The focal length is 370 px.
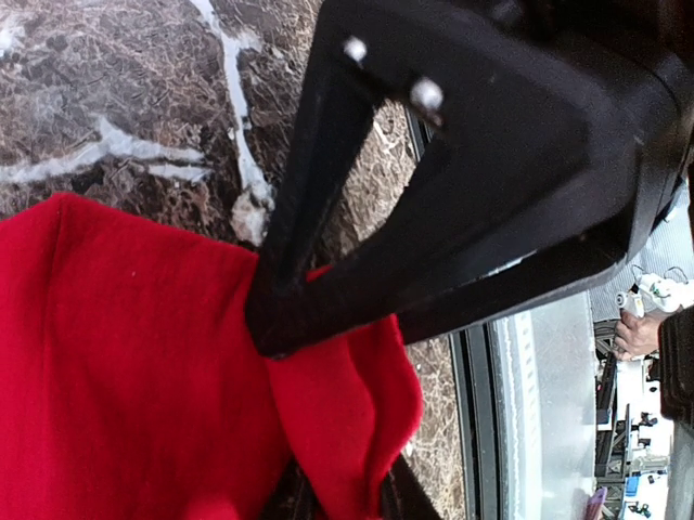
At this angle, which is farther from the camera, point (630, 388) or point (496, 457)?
point (630, 388)

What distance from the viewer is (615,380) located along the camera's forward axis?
1.939 ft

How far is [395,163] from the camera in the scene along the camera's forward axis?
6.27 inches

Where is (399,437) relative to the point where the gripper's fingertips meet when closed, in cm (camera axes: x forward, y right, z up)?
(-1.7, 1.1, 1.4)

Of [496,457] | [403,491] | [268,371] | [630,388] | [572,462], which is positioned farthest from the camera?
[630,388]

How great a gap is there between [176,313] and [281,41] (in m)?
0.105

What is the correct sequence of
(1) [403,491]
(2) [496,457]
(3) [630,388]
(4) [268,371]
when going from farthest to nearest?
(3) [630,388]
(2) [496,457]
(4) [268,371]
(1) [403,491]

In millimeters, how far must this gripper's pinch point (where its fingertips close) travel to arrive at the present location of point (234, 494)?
31

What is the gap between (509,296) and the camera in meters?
0.080

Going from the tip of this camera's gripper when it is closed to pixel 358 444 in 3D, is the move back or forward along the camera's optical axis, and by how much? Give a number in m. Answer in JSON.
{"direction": "back", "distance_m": 0.020}

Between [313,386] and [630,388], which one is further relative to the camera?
[630,388]

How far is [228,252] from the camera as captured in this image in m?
0.090

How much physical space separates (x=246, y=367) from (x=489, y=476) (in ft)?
0.567

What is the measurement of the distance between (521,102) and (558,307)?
0.365 m

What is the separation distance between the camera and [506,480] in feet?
0.638

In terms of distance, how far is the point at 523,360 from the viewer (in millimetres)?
227

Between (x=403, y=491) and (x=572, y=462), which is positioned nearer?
(x=403, y=491)

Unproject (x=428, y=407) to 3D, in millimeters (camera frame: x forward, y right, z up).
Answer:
(145, 38, -61)

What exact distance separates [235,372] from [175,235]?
0.035m

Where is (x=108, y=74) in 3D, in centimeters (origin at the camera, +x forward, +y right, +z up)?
(7.5, -5.9, 4.8)

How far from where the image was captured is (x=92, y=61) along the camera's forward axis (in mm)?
71

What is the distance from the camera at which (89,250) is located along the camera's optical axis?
0.065 m

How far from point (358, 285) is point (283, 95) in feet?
0.277

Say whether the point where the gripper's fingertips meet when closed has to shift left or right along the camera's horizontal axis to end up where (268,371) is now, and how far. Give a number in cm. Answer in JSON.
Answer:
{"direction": "left", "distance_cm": 1.9}

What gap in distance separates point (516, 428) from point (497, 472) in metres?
0.032

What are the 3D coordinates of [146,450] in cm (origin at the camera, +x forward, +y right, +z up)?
(6.3, -4.0, -3.9)

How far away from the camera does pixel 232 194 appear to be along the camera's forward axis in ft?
0.319
